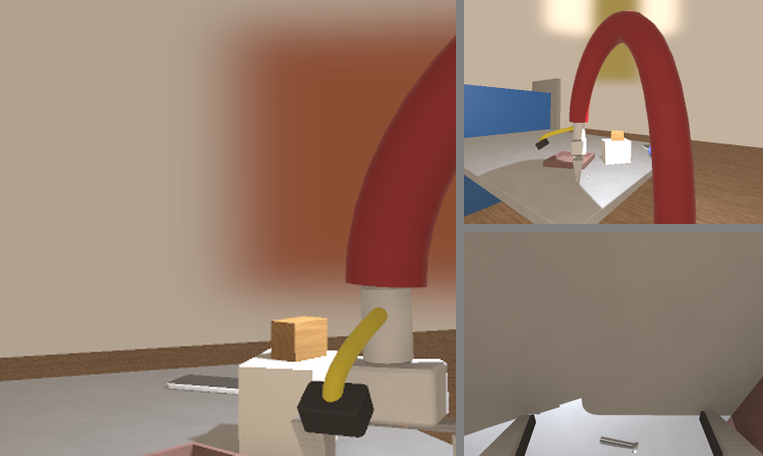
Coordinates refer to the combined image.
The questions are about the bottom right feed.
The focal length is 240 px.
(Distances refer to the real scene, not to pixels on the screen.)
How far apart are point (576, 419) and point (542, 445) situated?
3.9cm

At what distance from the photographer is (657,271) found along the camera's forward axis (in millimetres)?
105

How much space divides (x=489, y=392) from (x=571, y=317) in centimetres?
7.4

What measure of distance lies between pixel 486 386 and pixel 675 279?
0.399ft

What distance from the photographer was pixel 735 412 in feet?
0.489

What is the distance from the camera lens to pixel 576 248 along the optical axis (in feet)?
0.331

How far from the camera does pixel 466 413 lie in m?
0.156

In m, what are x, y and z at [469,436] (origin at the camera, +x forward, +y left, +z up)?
(0.169, 0.101, -0.065)

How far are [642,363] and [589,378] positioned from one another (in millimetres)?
31

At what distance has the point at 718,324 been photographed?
0.118 meters

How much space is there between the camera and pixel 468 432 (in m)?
0.167

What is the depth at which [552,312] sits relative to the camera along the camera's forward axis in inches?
4.59

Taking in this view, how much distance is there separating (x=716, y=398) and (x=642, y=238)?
0.334 feet

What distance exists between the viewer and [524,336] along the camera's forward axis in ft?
0.408

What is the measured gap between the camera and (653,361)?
13.1cm

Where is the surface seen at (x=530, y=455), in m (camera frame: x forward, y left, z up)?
(0.180, 0.061, -0.083)

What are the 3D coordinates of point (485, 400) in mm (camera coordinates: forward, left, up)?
(150, 80, -35)
